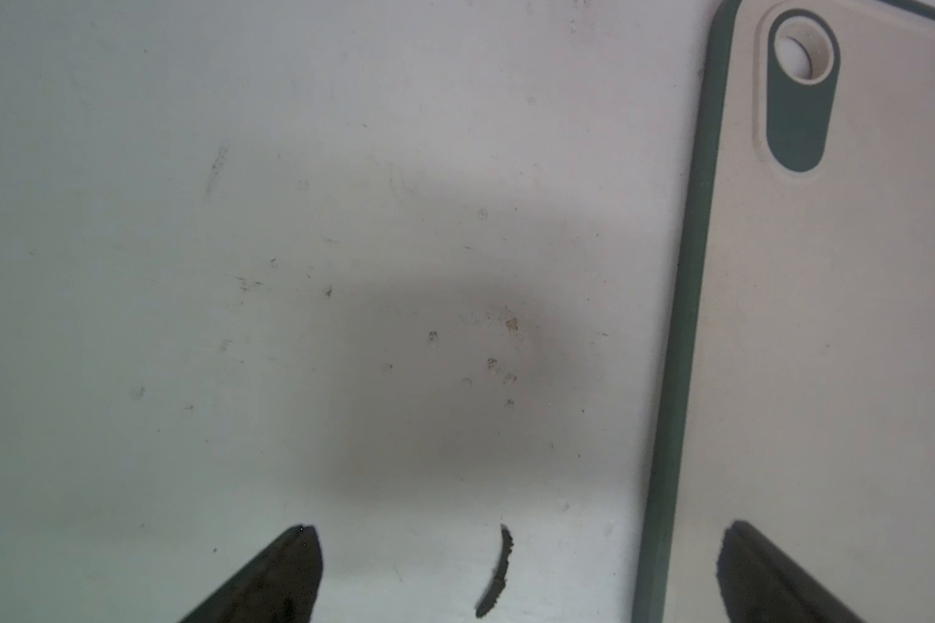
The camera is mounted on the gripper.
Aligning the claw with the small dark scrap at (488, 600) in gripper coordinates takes 0.011 m left and 0.050 m down.
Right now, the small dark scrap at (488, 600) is 0.054 m from the gripper tips.
